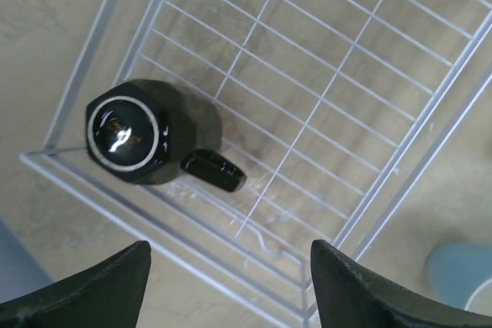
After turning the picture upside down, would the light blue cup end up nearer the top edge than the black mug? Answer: yes
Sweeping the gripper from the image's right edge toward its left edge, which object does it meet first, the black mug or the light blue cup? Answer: the light blue cup
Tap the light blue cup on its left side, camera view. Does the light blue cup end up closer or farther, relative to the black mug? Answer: farther
